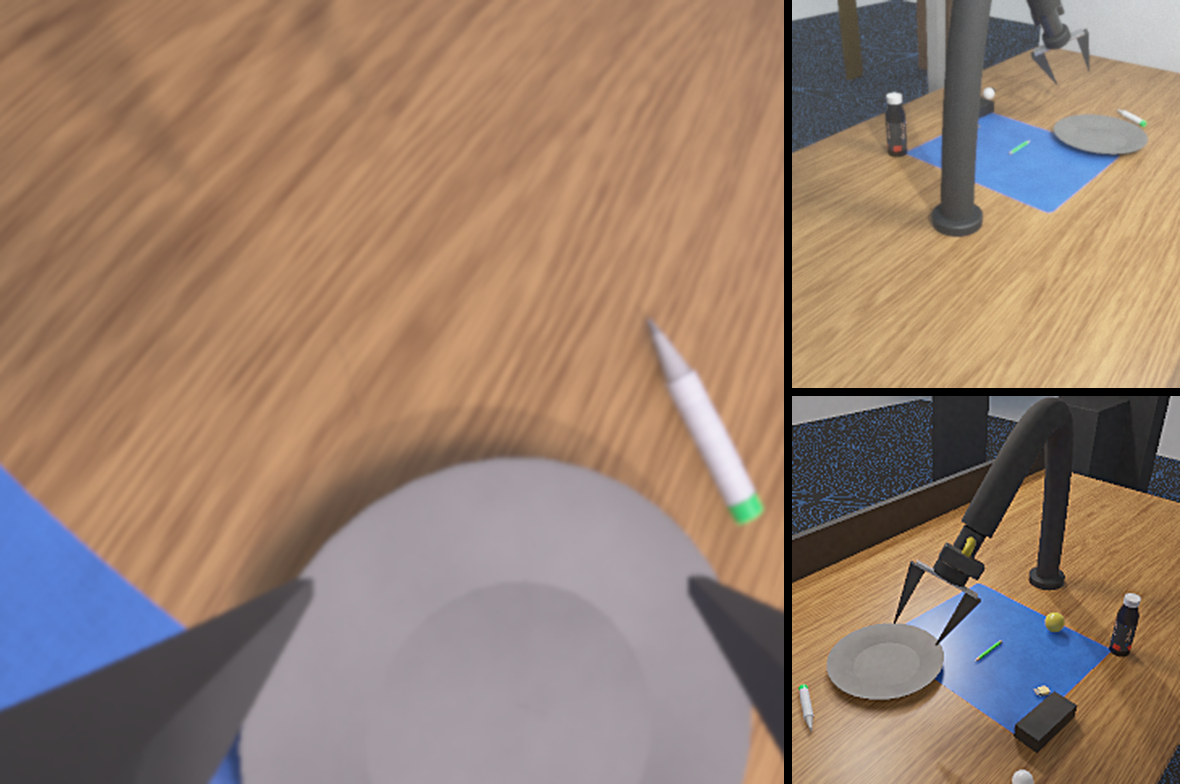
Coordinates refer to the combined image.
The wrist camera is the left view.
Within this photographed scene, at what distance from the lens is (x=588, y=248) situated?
1.122 feet

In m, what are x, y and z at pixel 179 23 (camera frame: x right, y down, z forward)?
(-0.101, -0.162, 0.297)

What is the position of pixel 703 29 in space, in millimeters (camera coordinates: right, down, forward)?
(208, -250, 433)

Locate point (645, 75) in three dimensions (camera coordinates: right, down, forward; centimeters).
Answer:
(14.8, -19.0, 39.5)

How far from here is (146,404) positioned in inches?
10.07

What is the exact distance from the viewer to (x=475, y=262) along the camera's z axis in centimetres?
31.7

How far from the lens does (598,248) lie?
1.128 ft

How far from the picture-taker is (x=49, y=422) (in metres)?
0.242

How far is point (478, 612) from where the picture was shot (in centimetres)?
27.2

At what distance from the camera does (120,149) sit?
10.82 inches

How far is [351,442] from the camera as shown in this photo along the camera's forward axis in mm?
278

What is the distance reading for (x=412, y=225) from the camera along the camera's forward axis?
31.1cm
